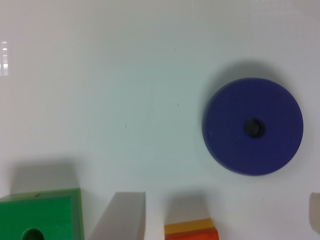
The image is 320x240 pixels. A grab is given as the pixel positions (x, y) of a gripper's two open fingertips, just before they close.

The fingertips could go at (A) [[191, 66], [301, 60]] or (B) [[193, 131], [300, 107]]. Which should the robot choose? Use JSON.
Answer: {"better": "B", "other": "misses"}

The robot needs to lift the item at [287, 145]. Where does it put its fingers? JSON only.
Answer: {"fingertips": [[245, 181], [253, 72]]}

